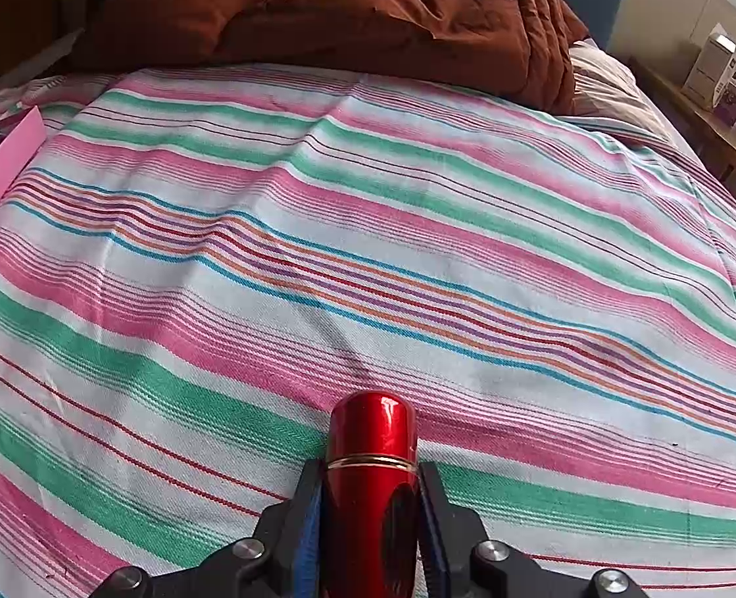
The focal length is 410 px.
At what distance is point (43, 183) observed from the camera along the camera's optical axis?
0.176 meters

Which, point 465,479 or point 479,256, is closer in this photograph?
point 465,479

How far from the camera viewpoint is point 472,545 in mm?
75

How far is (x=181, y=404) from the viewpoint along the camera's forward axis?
0.121 metres

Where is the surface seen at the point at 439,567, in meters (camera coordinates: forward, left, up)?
(0.070, -0.015, -0.055)

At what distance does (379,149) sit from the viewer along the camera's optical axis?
23.0 centimetres

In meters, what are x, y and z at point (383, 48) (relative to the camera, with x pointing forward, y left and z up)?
(0.288, -0.012, 0.209)

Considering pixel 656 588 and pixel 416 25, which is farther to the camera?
pixel 416 25

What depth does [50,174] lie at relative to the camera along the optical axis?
0.182 m

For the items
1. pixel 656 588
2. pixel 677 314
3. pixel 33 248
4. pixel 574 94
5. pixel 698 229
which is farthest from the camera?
pixel 574 94

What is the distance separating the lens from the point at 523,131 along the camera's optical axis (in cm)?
27.6

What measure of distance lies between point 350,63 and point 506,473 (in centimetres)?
31.8

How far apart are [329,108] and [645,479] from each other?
277mm

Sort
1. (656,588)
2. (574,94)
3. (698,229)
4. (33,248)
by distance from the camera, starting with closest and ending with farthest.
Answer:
1. (656,588)
2. (33,248)
3. (698,229)
4. (574,94)

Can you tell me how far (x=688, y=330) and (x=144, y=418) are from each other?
0.888ft

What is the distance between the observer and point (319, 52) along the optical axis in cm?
29.1

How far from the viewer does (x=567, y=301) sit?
0.177 m

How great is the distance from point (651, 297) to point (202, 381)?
0.750 feet

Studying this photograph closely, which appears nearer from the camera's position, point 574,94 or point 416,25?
point 416,25

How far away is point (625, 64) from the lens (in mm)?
806

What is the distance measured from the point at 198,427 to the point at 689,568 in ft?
0.663

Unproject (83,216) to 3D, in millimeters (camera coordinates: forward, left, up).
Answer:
(170, 146, 49)

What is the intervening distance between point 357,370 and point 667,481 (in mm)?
142
